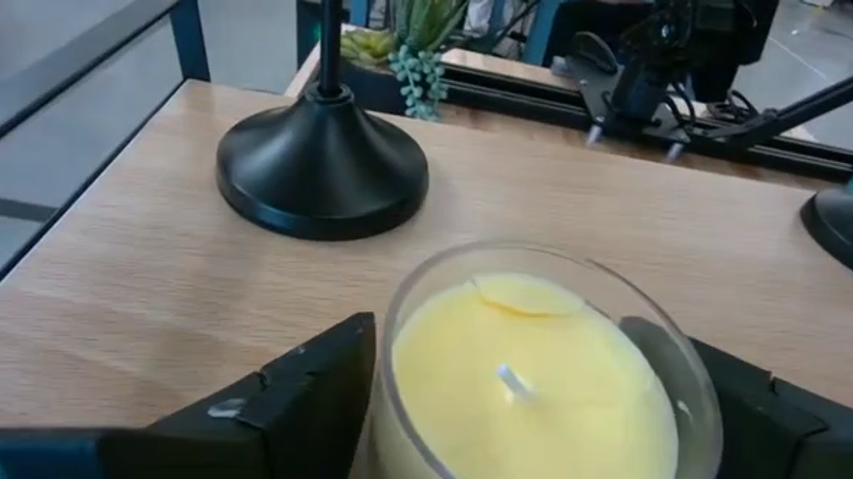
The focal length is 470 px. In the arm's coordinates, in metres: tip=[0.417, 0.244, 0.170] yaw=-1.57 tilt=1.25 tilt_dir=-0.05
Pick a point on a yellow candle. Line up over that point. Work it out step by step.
Yellow candle: pixel (533, 381)
Going straight down, the gripper lands at: (503, 345)
Error right in the image ~ 0.000 m
Error up in the image ~ -0.025 m
Image right, in the arm's axes = (cos(yaw), sin(yaw)) = (cos(-1.57), sin(-1.57)) = (0.001, -1.000)
Image up, in the arm's axes = (-sin(yaw), cos(yaw)) = (1.000, 0.001)
Move = error right * image right + error up * image up = 0.000 * (0.001, -1.000) + (-0.025) * (1.000, 0.001) = (-0.025, 0.000) m
New position = tip + move = (0.417, 0.244) + (-0.025, 0.000) = (0.392, 0.244) m
Distance to move = sqrt((-0.025)**2 + 0.000**2) = 0.025 m
Lined up already (within 0.02 m)? 0.025 >= 0.02, so no
